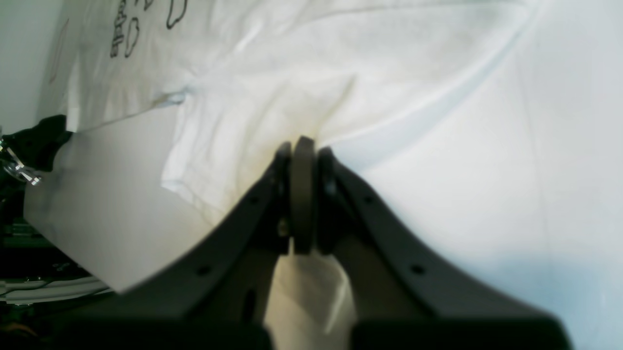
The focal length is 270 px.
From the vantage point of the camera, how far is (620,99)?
77mm

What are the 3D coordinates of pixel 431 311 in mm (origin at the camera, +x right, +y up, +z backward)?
(22, -25, -49)

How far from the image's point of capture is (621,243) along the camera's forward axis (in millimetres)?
75

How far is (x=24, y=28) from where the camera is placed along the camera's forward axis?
21.45 inches

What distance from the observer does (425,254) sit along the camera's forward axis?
62 millimetres

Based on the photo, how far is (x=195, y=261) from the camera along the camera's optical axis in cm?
6.1

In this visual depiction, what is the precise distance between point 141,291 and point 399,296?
5.4cm

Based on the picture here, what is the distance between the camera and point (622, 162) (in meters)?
0.076

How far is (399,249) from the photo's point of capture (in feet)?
0.210

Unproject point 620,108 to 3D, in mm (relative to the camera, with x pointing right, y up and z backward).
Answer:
(91, 20, -77)

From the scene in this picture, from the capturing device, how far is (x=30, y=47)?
0.547 metres

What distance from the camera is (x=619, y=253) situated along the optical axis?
7.5 cm

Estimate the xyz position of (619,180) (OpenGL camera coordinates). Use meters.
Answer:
(0.090, -0.002, -0.076)
